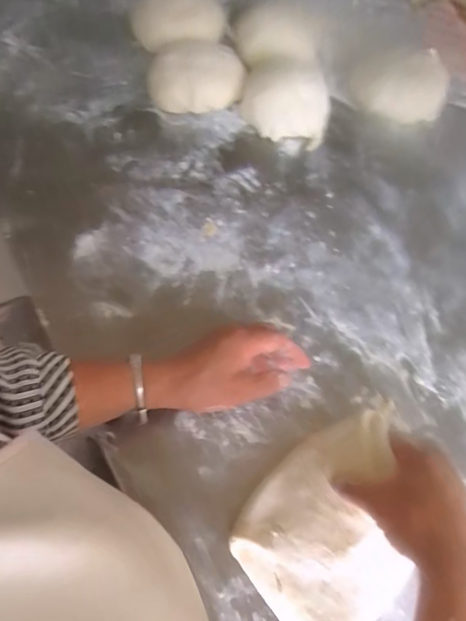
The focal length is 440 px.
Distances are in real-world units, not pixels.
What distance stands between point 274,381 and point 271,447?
0.08m

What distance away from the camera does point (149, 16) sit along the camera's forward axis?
25.79 inches

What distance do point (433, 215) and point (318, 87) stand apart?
23.1 centimetres

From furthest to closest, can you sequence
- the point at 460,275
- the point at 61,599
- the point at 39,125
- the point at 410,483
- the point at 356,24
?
1. the point at 356,24
2. the point at 39,125
3. the point at 460,275
4. the point at 410,483
5. the point at 61,599

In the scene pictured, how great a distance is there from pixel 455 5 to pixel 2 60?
0.69 m

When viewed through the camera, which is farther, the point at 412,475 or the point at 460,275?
the point at 460,275

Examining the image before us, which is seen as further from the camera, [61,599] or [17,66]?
[17,66]

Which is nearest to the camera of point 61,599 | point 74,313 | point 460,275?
point 61,599

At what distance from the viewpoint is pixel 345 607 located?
1.254 feet

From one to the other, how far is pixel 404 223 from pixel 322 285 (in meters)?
0.15

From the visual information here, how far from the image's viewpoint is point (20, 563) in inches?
7.24

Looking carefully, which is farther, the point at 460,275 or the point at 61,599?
the point at 460,275

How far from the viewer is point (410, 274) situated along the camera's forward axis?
54.8 centimetres

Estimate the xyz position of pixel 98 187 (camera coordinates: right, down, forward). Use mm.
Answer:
(-175, -160, 569)

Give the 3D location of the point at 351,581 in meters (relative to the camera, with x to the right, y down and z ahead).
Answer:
(0.106, 0.242, 0.389)

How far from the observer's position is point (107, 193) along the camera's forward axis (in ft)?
1.85

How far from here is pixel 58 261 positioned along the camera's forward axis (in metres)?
0.52

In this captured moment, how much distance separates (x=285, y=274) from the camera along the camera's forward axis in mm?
539

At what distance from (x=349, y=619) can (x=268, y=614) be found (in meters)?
0.07

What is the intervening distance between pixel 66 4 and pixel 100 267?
0.51 meters

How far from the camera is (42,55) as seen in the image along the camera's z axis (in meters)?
0.65

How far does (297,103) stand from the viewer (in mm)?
586

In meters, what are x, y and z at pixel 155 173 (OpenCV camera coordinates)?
(-0.103, -0.183, 0.582)
